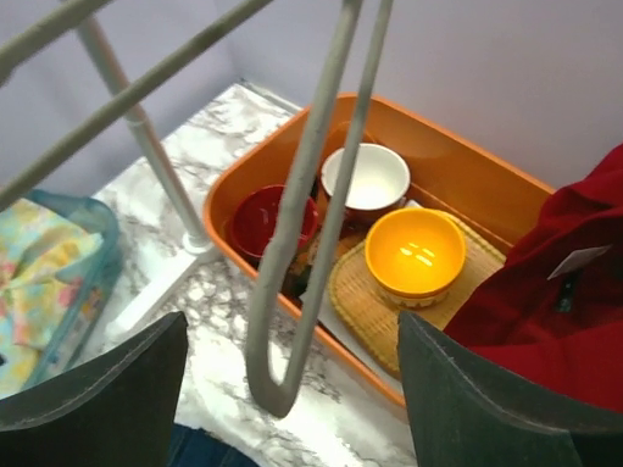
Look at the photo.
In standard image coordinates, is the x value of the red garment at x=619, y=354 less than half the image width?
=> no
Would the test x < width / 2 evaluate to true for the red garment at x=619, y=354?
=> no
